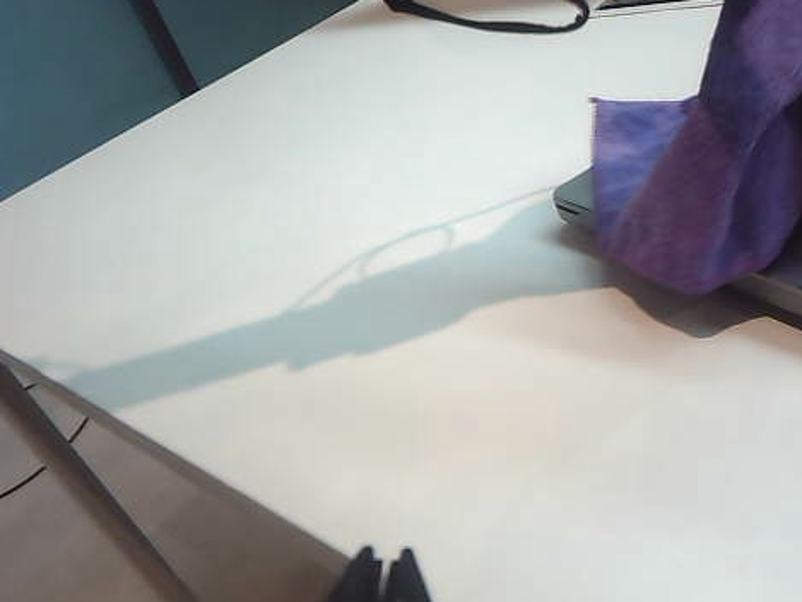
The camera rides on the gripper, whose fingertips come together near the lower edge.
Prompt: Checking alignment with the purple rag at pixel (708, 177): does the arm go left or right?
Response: From the hand's current position, the purple rag at pixel (708, 177) is to the right.

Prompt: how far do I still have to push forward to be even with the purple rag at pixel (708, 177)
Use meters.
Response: Along where the gripper points, the separation between its tips and the purple rag at pixel (708, 177) is 0.216m.

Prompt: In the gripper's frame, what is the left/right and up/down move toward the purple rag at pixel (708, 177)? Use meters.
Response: To center the purple rag at pixel (708, 177) on the tool axis, the gripper moves 0.100m right and 0.042m down.

